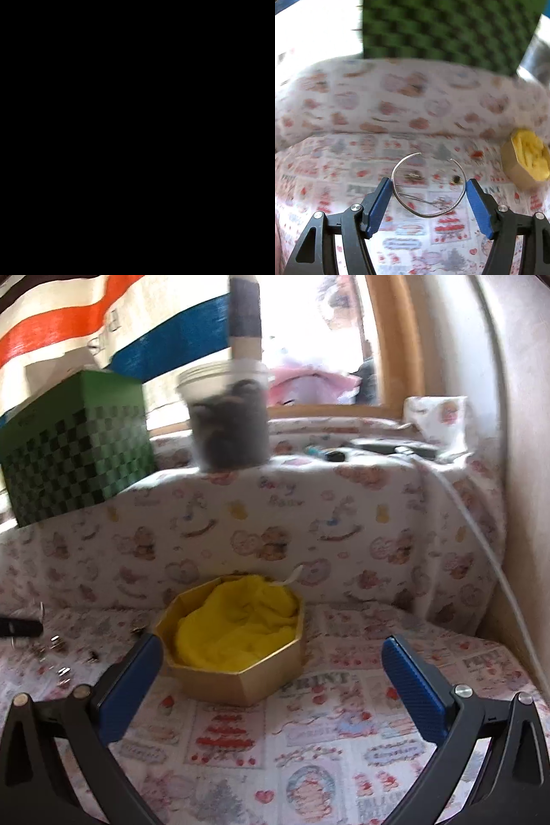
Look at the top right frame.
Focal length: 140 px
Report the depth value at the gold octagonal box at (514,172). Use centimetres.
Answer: around 18.3 cm
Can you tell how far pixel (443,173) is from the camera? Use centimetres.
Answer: around 20.4 cm
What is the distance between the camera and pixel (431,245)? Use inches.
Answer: around 5.3 in
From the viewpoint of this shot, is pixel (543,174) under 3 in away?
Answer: no
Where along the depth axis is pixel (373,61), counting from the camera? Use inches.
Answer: around 5.6 in
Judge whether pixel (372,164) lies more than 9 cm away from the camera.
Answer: yes
